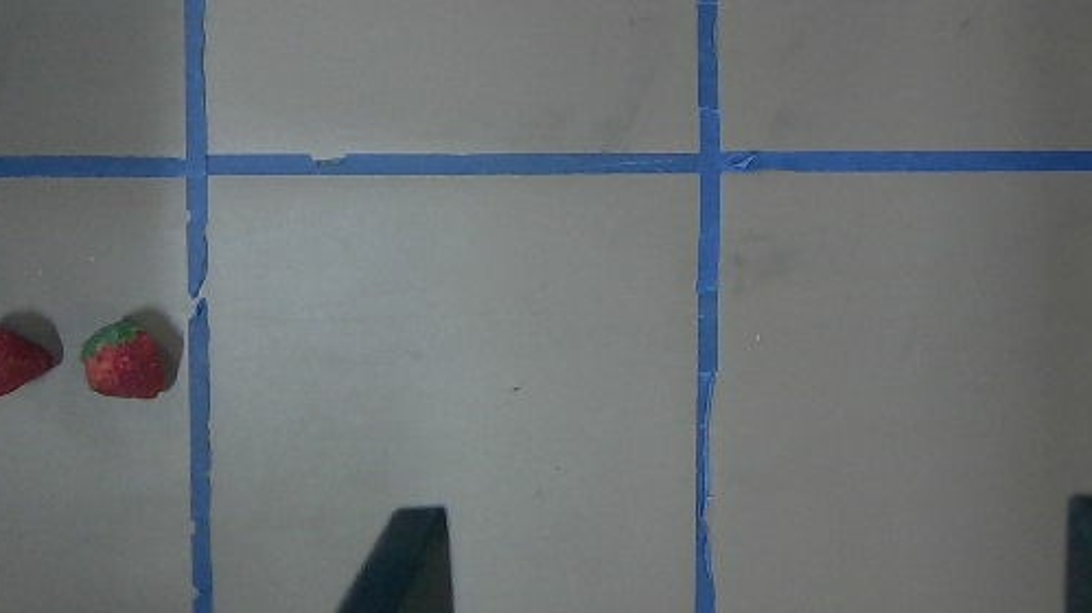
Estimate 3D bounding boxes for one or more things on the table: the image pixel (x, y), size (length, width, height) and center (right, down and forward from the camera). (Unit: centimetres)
1. red strawberry: [121, 360], [3.5, 3.0, 2.6], [-19.4, 2.3, 51.1] cm

